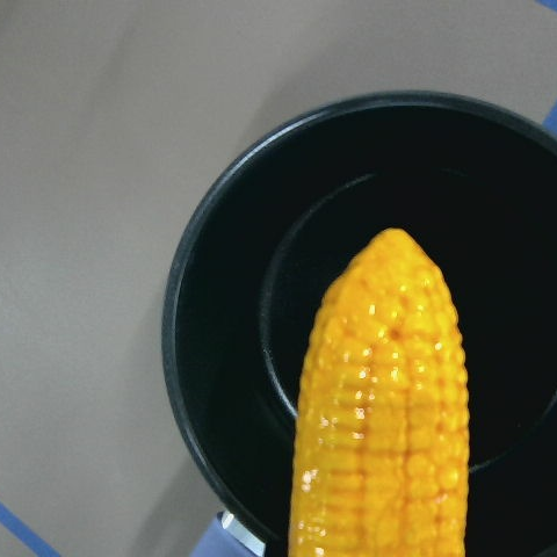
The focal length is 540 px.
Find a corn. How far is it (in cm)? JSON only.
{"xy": [382, 424], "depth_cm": 12.6}
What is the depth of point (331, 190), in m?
0.270
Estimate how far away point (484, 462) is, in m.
0.256
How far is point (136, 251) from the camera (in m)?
0.304
